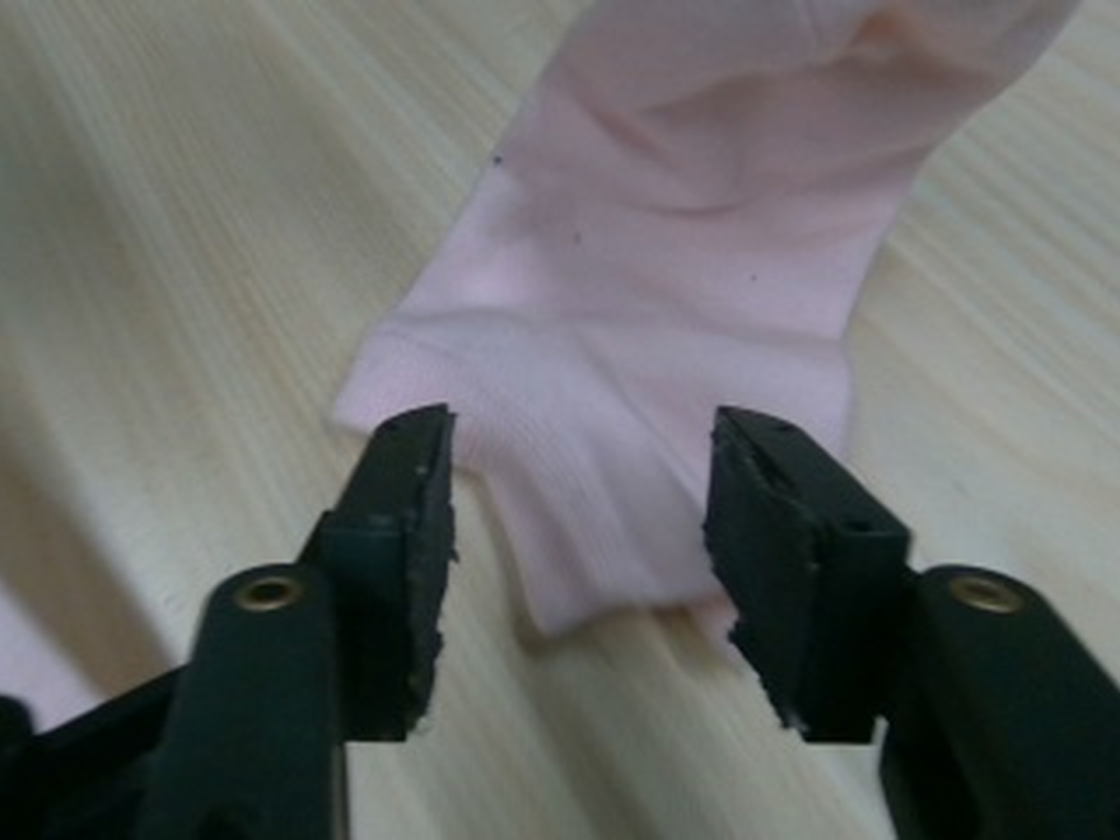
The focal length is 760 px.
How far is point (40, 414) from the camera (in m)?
0.145
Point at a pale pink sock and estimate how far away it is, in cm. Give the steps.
Position in the image: (635, 292)
Opposite edges: (513, 129), (841, 337)
Size in pixels = sqrt((841 - 513)^2 + (337 - 129)^2) = 388 px
True size: about 8.0 cm
Depth = focal length * true size / size in pixels = 760 * 8.0 / 388 = 15.7 cm
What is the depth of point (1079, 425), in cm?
14.1
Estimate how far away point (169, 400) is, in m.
0.146
